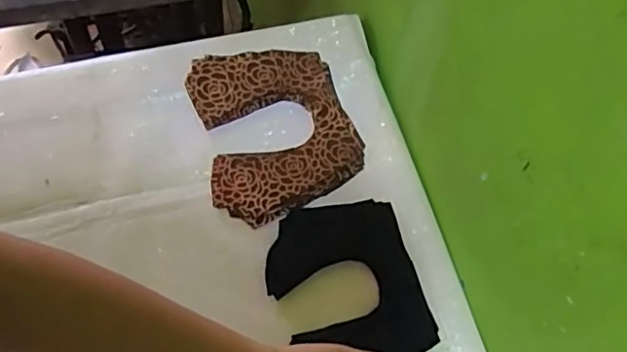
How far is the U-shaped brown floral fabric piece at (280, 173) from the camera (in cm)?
57.6
